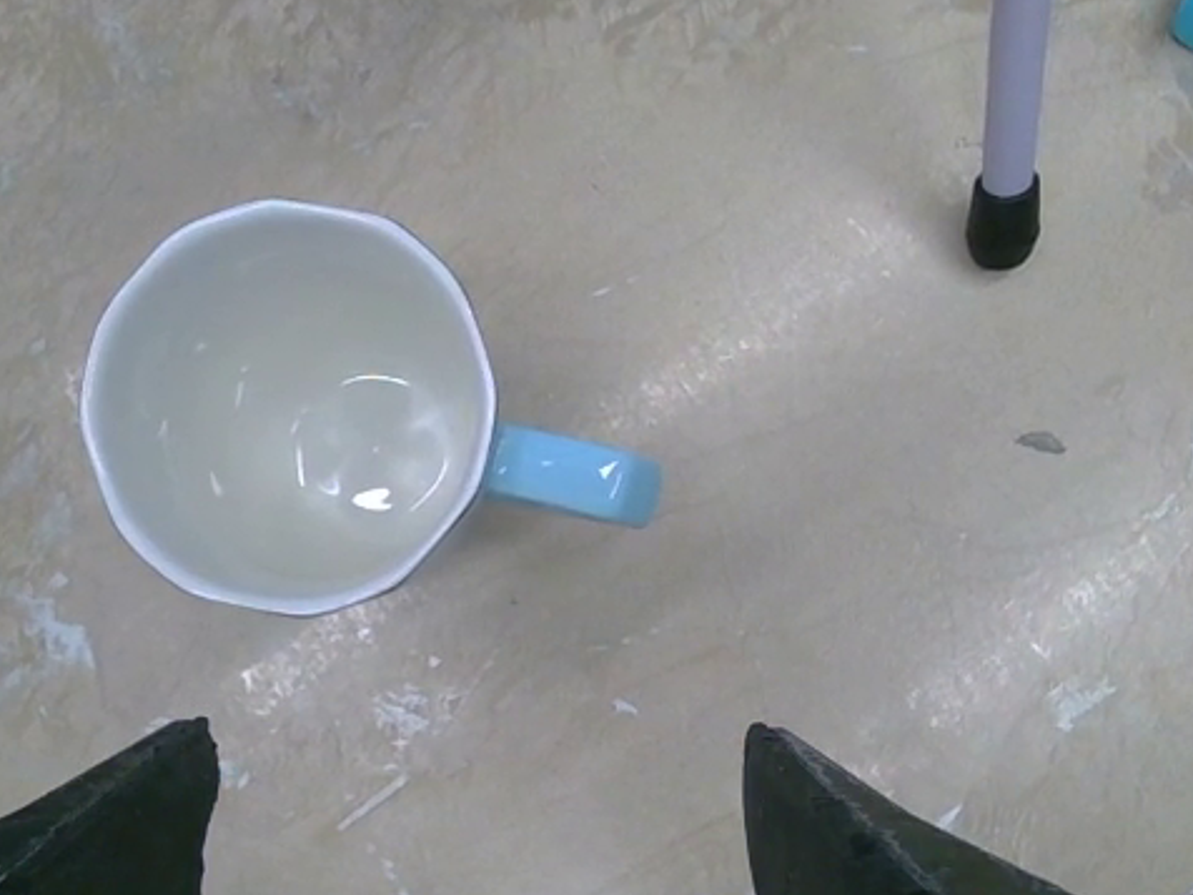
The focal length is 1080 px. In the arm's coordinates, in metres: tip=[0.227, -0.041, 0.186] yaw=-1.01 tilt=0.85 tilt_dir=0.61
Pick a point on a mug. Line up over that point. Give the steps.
Mug: at (302, 447)
Where the gripper would land: (533, 658)
Gap right in the image ≈ -0.067 m
Gap up in the image ≈ 0.062 m
Image right, in the arm's axes = (cos(yaw), sin(yaw)) = (cos(-1.01), sin(-1.01)) = (0.532, -0.847)
Image up, in the arm's axes = (-sin(yaw), cos(yaw)) = (0.847, 0.532)
Move = gap right × image right + gap up × image up = -0.067 × (0.532, -0.847) + 0.062 × (0.847, 0.532) = (0.017, 0.090) m
Target = tip + move = (0.227, -0.041) + (0.017, 0.090) = (0.244, 0.049) m
Distance to move = √(0.017² + 0.090²) = 0.092 m
Lined up to begin with (within 0.02 m)? 0.092 ≥ 0.02, so no
